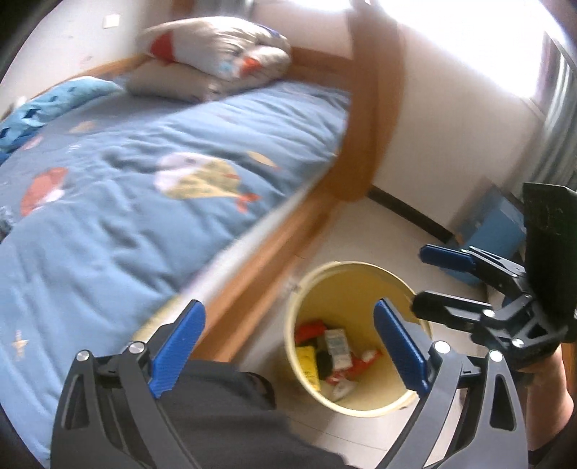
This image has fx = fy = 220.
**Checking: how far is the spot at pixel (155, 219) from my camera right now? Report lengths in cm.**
It's 22.0 centimetres away.

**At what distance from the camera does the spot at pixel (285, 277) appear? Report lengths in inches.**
Roughly 16.2 inches.

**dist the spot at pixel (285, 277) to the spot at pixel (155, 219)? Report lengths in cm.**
25.7 centimetres

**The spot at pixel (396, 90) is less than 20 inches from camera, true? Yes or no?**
yes

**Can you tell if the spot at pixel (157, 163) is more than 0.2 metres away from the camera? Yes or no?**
yes

